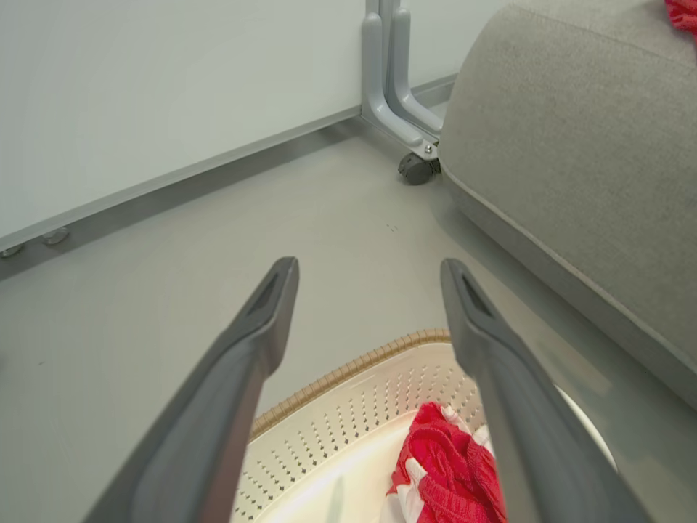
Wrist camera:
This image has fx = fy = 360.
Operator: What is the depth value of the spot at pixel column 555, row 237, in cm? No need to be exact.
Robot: About 39 centimetres.
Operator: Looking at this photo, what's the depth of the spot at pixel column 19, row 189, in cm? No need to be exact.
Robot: About 45 centimetres.
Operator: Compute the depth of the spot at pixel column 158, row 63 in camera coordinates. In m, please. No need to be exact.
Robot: About 0.45 metres.
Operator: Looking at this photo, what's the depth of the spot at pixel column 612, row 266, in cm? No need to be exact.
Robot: About 35 centimetres.
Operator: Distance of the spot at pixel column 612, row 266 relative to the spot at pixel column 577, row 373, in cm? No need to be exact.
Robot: About 16 centimetres.
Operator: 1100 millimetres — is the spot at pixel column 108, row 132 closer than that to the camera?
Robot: Yes.
